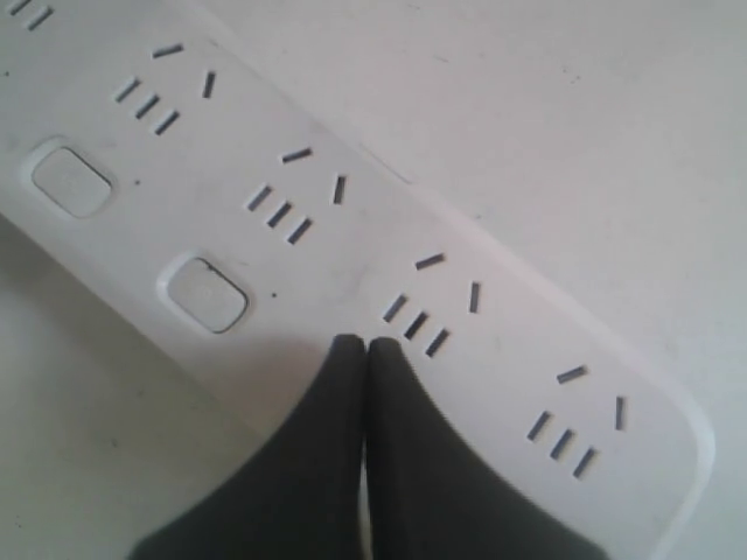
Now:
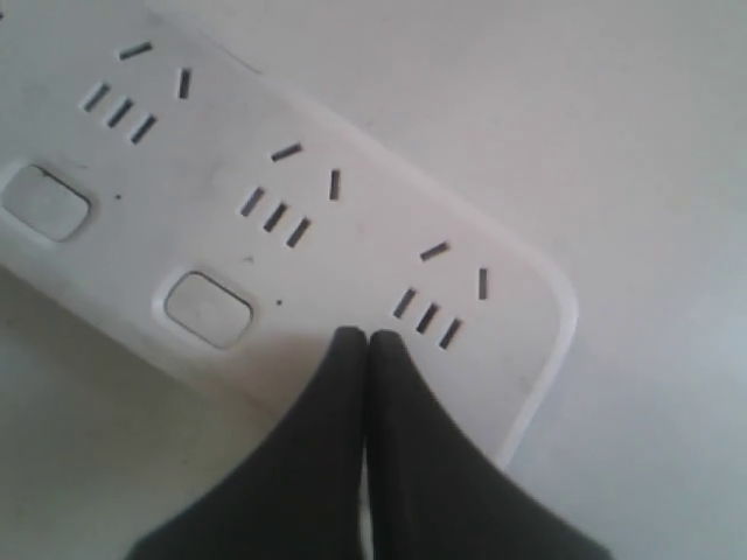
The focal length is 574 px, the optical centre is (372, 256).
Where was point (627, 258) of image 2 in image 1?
[728, 413]
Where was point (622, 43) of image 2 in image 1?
[725, 207]
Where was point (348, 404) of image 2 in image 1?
on the gripper
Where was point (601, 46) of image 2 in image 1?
[705, 209]
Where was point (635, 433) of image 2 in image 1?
out of view
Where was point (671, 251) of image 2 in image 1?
out of view
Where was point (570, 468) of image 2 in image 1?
out of view
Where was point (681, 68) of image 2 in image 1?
out of view
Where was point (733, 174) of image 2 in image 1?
out of view
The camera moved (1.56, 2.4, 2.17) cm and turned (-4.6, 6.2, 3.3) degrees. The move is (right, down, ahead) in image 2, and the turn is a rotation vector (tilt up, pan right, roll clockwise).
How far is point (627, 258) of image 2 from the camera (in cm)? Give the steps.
Match in image 1: (728, 413)
Lens distortion: small
Corrected for the turn = (728, 413) rotated by (4.6, -6.2, -3.3) degrees = (649, 340)
Shift in y = 340 − 258 = 82 px
Pixels from centre = 340 − 256 = 84 px
Depth = (focal length × move down − pixels from centre × move ahead) / shift = (574 × 2.4 − 84 × 2.17) / 82 = (1377.6 − 182.28) / 82 = 1195.32 / 82 = 14.6 cm
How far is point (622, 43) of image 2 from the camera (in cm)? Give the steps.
Match in image 1: (725, 207)
Lens distortion: small
Corrected for the turn = (725, 207) rotated by (4.6, -6.2, -3.3) degrees = (643, 147)
Shift in y = 147 − 43 = 104 px
Pixels from centre = 147 − 256 = -109 px
Depth = (focal length × move down − pixels from centre × move ahead) / shift = (574 × 2.4 − (-109) × 2.17) / 104 = (1377.6 − (-236.53)) / 104 = 1614.13 / 104 = 15.5 cm
